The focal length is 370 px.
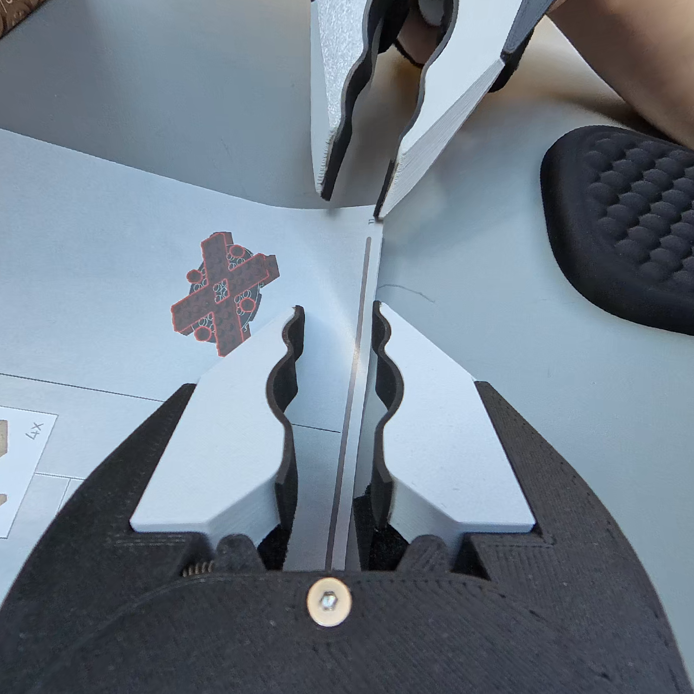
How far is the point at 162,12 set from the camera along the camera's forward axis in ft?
0.626

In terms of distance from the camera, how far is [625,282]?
0.627ft

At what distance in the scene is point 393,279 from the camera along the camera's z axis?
0.581 feet

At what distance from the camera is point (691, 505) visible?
0.179 metres

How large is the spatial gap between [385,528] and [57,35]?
0.262 meters

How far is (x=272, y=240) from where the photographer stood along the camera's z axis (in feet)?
0.547

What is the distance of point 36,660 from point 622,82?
354 millimetres

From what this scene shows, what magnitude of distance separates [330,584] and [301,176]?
17.5cm

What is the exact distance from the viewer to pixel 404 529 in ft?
0.239

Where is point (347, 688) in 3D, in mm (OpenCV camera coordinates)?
(0, 39, 43)

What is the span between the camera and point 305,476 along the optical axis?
14.0 cm

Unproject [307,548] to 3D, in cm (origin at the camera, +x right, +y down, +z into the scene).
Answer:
(-1.4, 7.1, 13.3)

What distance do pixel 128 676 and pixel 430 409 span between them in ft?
0.218

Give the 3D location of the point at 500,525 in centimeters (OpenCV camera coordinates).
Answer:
(2.6, 3.0, 6.4)

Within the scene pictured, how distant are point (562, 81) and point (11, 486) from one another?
373 millimetres

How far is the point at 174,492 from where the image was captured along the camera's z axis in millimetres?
68

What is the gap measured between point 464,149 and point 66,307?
8.46 inches

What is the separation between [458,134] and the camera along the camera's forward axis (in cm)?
21.9
